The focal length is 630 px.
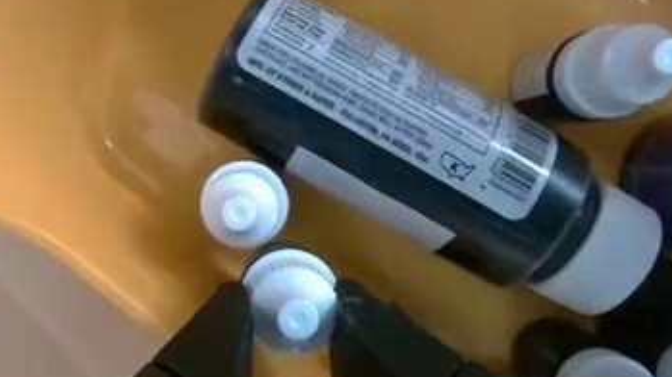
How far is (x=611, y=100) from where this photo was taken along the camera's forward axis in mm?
124

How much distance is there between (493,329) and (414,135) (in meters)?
0.064

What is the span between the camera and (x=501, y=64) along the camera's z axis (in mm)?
160

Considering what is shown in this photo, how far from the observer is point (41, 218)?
9.9cm

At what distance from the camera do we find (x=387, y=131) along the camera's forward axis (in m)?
0.122

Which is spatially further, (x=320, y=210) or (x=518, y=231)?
(x=320, y=210)

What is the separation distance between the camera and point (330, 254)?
0.518 ft

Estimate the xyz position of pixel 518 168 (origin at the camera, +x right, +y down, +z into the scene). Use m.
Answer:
(0.034, -0.004, 0.125)

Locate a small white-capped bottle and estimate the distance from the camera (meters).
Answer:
(287, 299), 0.097 meters

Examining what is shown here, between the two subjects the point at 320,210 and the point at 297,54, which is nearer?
the point at 297,54

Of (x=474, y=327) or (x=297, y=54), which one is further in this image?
(x=474, y=327)

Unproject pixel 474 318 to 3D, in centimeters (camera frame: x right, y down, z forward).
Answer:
(3.3, 3.2, 16.1)

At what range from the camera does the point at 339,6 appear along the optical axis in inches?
6.12

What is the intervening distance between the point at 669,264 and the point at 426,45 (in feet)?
0.233

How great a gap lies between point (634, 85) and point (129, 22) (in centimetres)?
10.8

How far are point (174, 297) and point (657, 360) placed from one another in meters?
0.098

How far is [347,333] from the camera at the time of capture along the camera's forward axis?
8.9 centimetres

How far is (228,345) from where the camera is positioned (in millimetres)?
78
